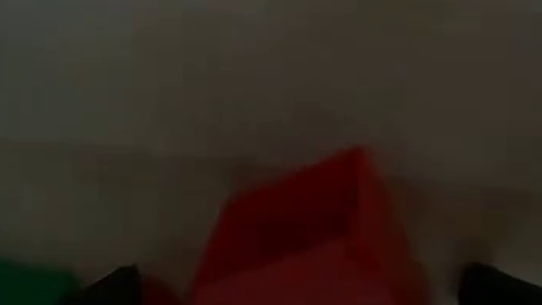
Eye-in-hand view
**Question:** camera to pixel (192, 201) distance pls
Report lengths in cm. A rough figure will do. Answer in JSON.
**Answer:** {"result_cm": 11}

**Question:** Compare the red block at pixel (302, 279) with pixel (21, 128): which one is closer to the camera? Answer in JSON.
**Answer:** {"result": "red block at pixel (302, 279)"}

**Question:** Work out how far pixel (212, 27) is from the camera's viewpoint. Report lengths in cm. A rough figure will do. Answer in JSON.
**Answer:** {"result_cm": 9}

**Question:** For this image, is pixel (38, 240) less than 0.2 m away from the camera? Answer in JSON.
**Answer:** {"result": true}

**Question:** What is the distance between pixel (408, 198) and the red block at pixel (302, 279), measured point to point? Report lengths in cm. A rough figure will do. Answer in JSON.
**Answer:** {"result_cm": 3}

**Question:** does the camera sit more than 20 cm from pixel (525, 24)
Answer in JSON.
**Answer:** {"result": false}

